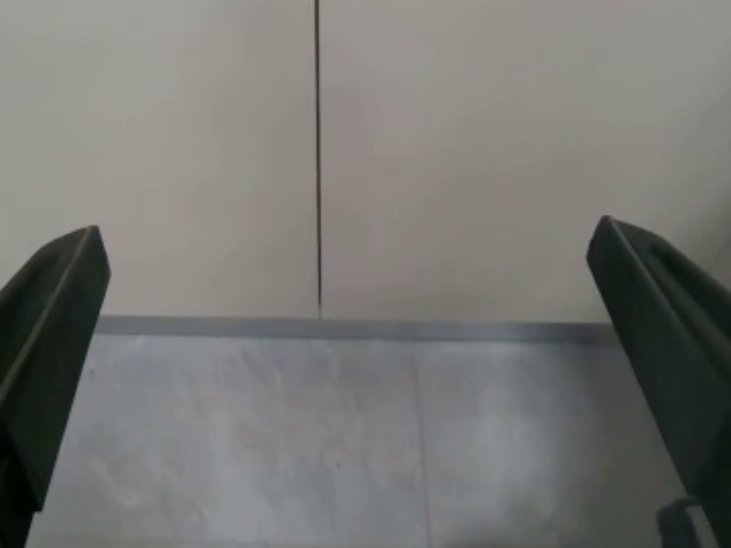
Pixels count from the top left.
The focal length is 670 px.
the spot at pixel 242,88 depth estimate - 0.55 m
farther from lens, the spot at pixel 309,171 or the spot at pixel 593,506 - the spot at pixel 593,506
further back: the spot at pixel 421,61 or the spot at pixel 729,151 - the spot at pixel 729,151
